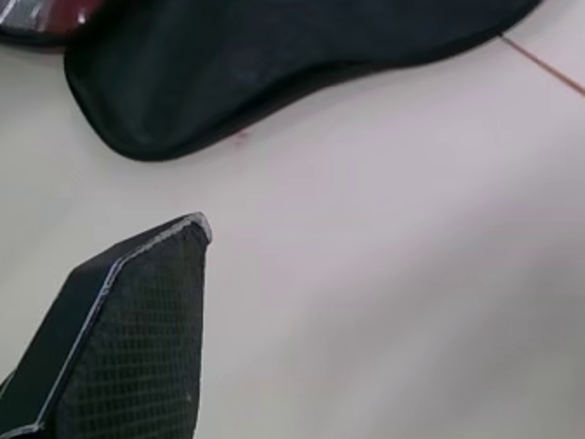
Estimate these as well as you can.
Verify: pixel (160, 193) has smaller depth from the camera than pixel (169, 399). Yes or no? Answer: no
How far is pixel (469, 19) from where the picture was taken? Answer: 30.9 centimeters
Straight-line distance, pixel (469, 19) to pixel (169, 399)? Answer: 27.1 centimeters
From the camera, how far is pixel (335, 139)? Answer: 28.2 centimeters
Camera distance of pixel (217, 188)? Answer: 27.3 centimeters
